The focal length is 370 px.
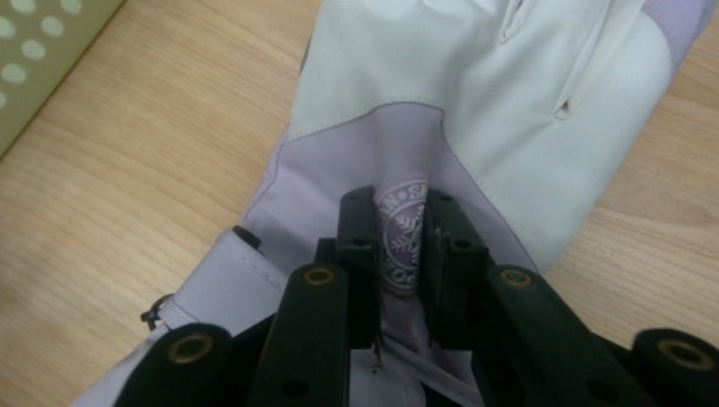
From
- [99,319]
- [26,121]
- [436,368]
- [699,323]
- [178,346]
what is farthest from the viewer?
[26,121]

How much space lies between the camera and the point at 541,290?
0.07 m

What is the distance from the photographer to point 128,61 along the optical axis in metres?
0.20

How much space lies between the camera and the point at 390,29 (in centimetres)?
9.4

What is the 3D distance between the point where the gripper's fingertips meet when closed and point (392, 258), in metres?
0.02

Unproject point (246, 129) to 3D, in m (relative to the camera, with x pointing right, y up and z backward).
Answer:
(-0.057, 0.037, -0.186)

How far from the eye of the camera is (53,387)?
0.16 m

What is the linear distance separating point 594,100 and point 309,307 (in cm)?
10.0

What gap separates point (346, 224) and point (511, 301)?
0.04 meters

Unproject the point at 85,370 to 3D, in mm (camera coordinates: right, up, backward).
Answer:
(-122, -75, -163)

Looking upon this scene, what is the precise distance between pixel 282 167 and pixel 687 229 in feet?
0.56

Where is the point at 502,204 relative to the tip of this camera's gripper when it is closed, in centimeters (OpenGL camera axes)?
(3.7, 0.6, -0.5)

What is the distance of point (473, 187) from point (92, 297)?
17.7 cm

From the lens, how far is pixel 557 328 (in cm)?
5.6

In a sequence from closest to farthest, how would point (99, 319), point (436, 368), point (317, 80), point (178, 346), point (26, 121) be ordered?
1. point (178, 346)
2. point (436, 368)
3. point (317, 80)
4. point (99, 319)
5. point (26, 121)

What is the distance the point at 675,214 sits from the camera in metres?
0.16

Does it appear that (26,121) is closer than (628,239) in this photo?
No

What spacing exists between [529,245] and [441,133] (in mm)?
49

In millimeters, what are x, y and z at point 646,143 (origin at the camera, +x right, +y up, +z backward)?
(132, 27, -167)

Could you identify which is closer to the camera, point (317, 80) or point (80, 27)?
point (317, 80)

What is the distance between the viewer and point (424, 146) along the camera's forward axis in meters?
0.10

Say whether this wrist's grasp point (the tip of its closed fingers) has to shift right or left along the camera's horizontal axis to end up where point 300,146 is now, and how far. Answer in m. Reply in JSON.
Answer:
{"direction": "left", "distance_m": 0.027}

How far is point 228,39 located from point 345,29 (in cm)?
13.0

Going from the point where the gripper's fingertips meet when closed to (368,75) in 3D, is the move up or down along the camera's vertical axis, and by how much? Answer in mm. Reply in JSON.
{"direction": "up", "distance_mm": 40}

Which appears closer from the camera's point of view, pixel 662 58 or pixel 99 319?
pixel 662 58

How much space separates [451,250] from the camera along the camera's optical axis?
0.241 ft

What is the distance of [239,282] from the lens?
0.294ft
